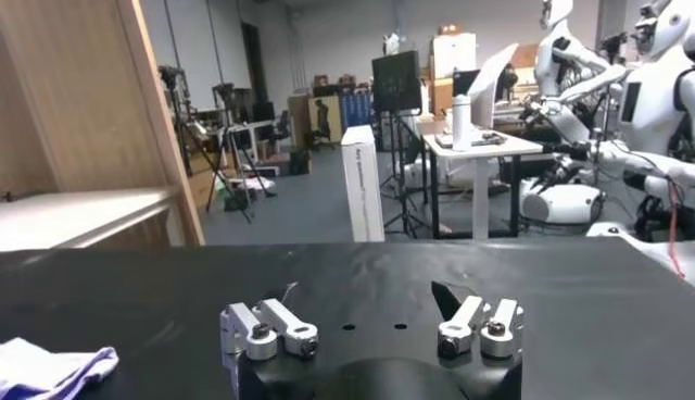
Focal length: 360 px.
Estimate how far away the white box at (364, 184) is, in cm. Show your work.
Real span ≈ 10.9 cm
Edges: (347, 186), (378, 183)
Span in the image = √((378 - 347)² + (186 - 183)²) = 31 px
Depth = focal length × real span / span in the image = 360 × 10.9 / 31 = 126.6 cm
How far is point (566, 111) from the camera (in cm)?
240.3
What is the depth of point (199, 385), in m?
0.34
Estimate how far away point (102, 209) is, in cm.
113.0
